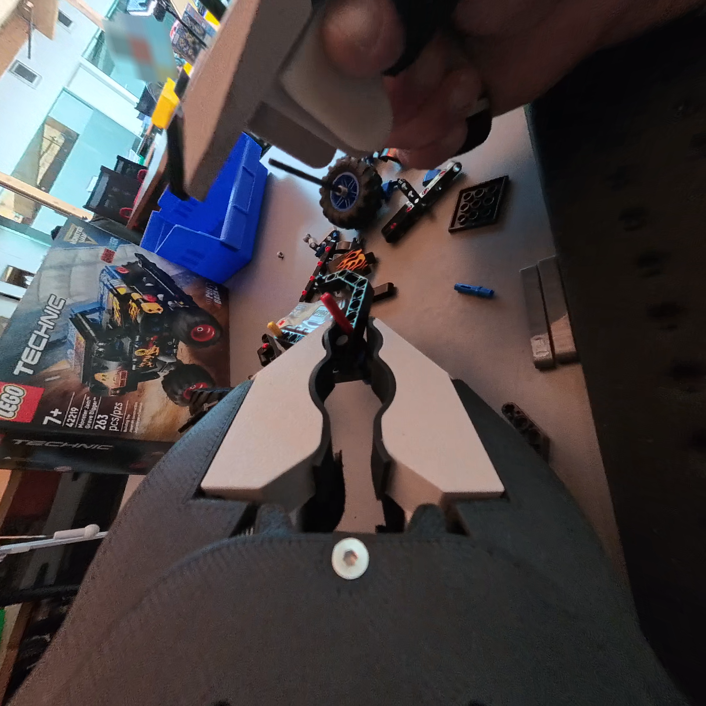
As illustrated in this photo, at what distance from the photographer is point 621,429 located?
0.347 feet

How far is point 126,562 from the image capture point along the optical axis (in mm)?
52

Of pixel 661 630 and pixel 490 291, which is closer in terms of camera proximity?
pixel 661 630

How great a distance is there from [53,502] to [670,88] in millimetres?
1657

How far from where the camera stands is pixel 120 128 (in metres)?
4.850

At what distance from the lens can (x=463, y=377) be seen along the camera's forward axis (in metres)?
0.168

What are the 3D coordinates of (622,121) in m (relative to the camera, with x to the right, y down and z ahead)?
(0.119, -0.103, 0.131)

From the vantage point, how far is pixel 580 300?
0.127 m

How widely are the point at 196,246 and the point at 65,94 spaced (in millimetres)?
7106

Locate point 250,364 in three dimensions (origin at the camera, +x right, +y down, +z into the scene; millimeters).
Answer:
(-119, 13, 343)

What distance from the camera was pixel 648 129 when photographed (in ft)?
0.405

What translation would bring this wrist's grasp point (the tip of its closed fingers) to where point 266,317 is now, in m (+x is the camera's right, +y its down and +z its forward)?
(-0.102, -0.026, 0.198)

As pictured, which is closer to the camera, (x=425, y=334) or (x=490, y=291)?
(x=490, y=291)

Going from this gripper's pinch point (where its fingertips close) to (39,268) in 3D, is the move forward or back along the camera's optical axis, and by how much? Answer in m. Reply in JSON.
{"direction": "forward", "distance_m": 0.126}

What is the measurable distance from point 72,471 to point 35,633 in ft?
5.785

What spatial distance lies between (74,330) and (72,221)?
0.503ft

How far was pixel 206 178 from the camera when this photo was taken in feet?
0.320

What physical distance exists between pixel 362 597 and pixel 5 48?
25.730ft

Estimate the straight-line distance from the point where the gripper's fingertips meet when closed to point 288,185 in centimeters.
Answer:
36.4

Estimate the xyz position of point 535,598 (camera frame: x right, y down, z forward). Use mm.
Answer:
(28, 37, 45)

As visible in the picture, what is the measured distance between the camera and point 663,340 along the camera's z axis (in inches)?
4.01

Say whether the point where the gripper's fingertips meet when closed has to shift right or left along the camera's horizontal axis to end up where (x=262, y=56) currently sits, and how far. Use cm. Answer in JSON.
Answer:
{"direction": "left", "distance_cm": 2.6}

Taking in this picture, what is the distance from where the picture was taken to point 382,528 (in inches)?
6.80

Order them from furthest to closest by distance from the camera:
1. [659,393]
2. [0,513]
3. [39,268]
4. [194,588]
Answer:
[39,268] > [0,513] > [659,393] > [194,588]

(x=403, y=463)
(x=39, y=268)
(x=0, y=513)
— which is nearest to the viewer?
(x=403, y=463)

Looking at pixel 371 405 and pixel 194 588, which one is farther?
pixel 371 405

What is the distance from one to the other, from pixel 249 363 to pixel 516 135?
315 mm
